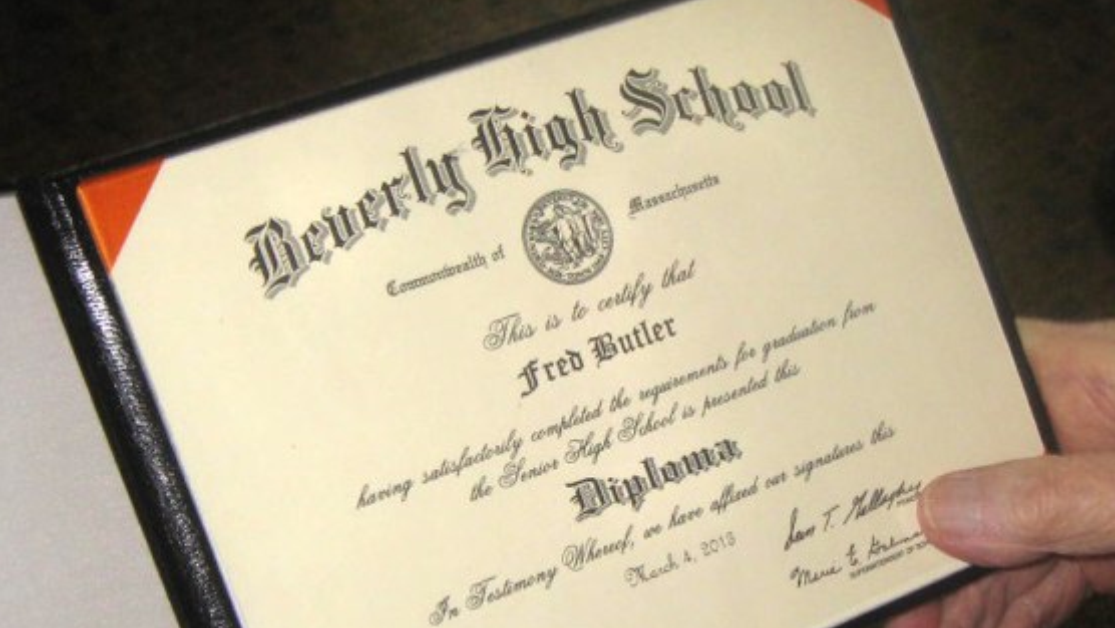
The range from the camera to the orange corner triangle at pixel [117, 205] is 18 in.
